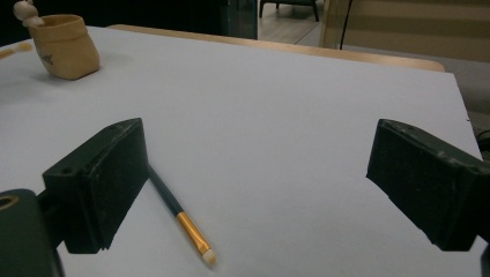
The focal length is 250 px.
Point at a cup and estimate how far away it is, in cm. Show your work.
Position in the image: (64, 46)
Opposite edges: (50, 15), (79, 77)
Span in the image = sqrt((79 - 50)^2 + (77 - 15)^2) = 68 px
True span: about 10.4 cm
Depth = focal length * true span / span in the image = 250 * 10.4 / 68 = 38.2 cm
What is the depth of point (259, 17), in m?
3.46
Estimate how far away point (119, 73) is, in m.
0.39
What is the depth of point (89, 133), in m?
0.27
